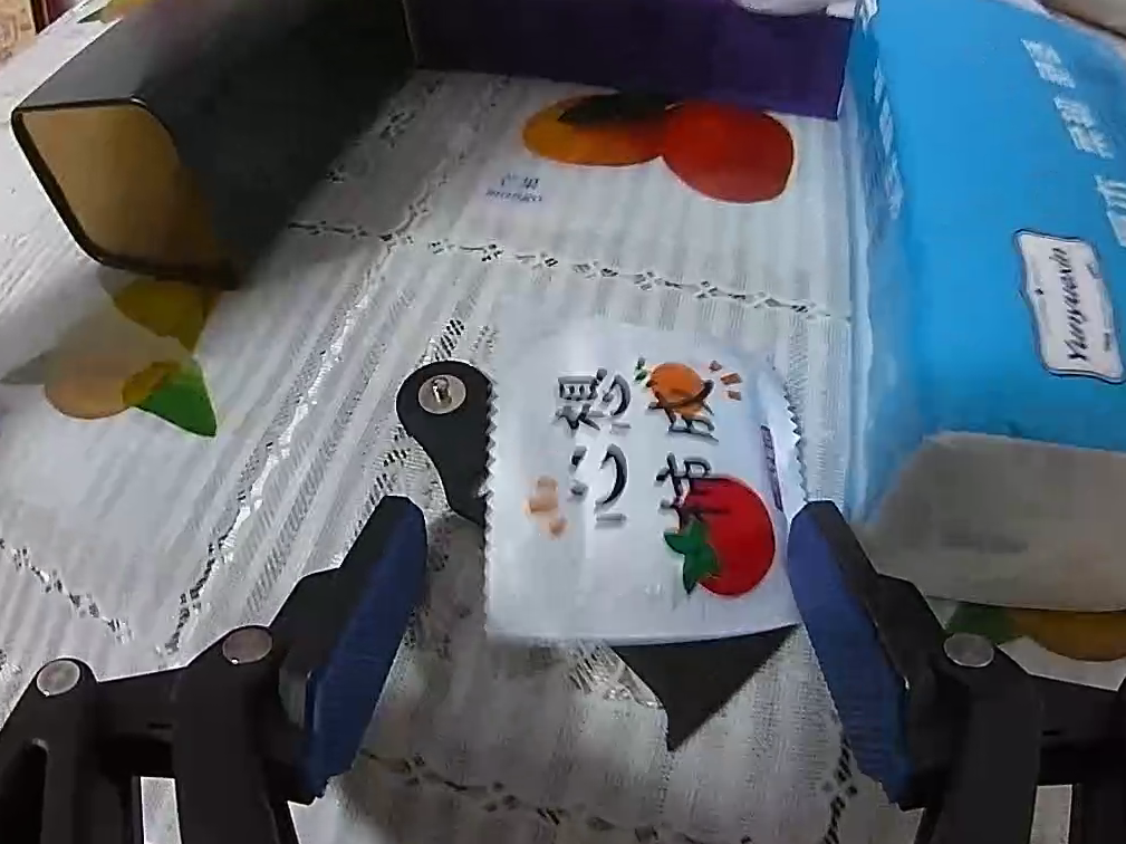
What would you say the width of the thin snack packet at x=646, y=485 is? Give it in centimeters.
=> Probably around 6.0 cm.
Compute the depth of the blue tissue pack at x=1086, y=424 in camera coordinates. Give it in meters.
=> The depth is 0.073 m.
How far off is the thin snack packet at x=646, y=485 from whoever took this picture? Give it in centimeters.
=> Around 12.3 cm.
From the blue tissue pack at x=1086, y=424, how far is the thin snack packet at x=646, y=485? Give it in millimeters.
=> About 76 mm.
